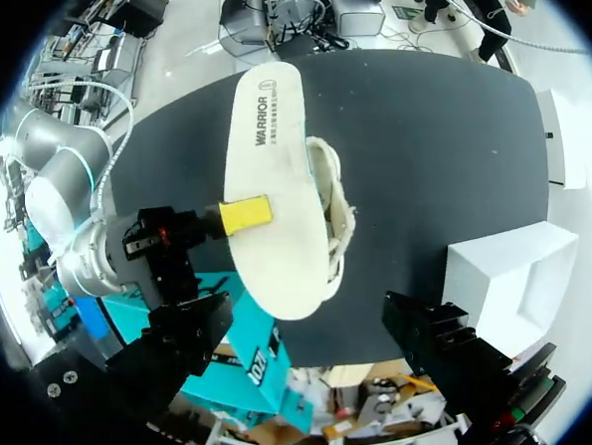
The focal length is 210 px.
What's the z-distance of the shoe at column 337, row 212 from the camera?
Approx. 266mm
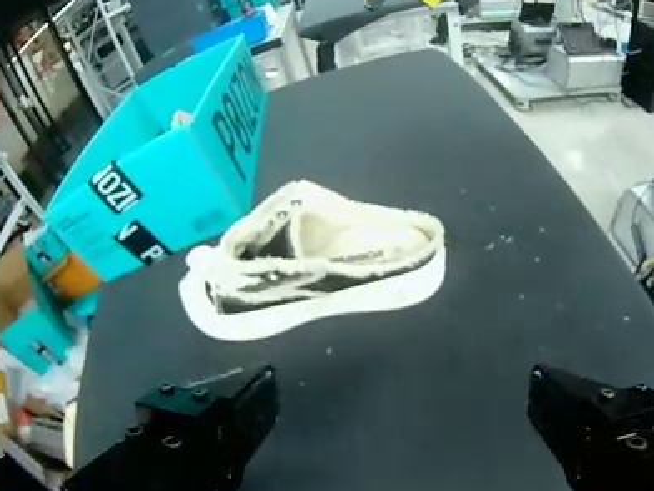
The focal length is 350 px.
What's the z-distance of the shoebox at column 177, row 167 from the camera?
Approx. 368mm
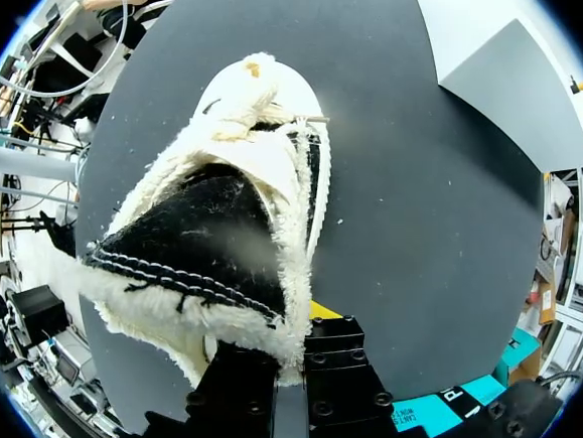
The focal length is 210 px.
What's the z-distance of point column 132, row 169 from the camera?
Approx. 158mm
